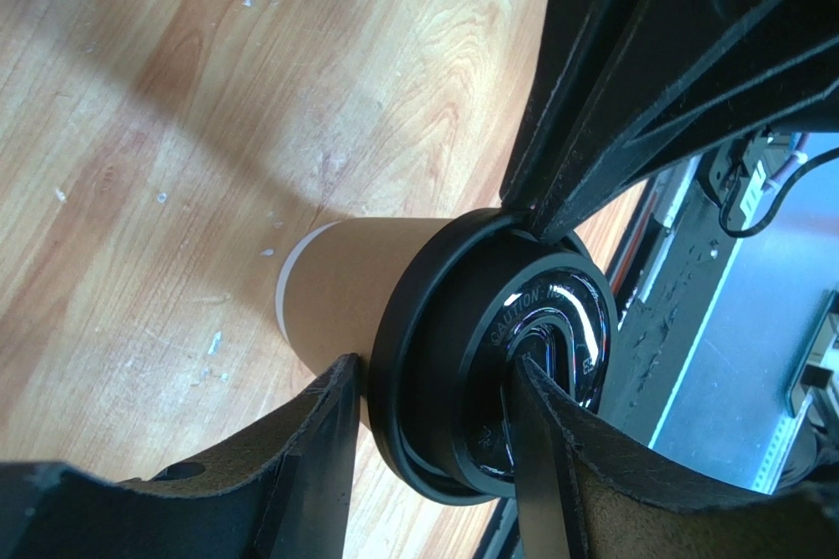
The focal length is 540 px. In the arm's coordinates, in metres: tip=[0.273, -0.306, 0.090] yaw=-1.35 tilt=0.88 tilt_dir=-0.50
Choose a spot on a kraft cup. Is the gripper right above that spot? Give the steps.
Kraft cup: at (335, 289)
Where the gripper would land: (434, 374)
Error right in the picture ≈ -0.011 m
Error up in the picture ≈ 0.020 m
Picture right, in the arm's axes = (cos(yaw), sin(yaw)) = (cos(-1.35), sin(-1.35)) = (0.219, -0.976)
Picture up, in the arm's axes = (-sin(yaw), cos(yaw)) = (0.976, 0.219)
Move = error right · picture right + error up · picture up = -0.011 · (0.219, -0.976) + 0.020 · (0.976, 0.219) = (0.017, 0.015) m
Target = tip + move = (0.273, -0.306) + (0.017, 0.015) = (0.290, -0.291) m
Distance to move = √(0.017² + 0.015²) = 0.023 m
Lined up (within 0.02 m)? 0.023 ≥ 0.02, so no
